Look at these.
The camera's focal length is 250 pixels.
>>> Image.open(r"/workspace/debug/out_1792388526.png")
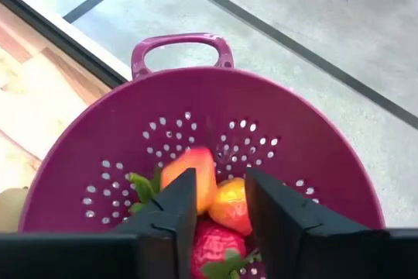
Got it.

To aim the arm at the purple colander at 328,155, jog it 2.1 inches to the right and 0.0 inches up.
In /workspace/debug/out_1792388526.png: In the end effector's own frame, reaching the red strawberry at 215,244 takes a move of 0.1 inches to the left, 1.8 inches down and 0.5 inches forward.
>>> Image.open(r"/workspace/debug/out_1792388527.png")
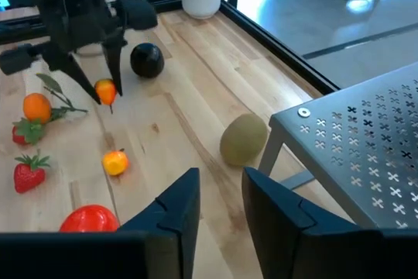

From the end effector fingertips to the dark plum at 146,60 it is 14.1 inches.
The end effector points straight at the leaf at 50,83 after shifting 9.2 inches to the left and 0.0 inches up.
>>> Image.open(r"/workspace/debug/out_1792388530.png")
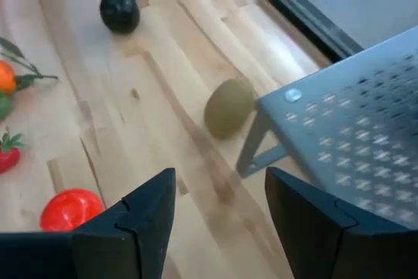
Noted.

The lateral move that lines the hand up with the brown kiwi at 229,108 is 0.7 inches to the right.
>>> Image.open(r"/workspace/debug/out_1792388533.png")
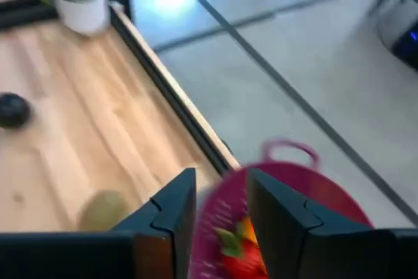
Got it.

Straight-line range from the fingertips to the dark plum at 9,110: 16.4 inches.
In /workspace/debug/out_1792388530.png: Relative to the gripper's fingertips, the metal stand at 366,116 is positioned 3.8 inches to the right, 0.4 inches up and 2.5 inches forward.
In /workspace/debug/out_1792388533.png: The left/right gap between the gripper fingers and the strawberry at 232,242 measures 0.6 inches to the right.
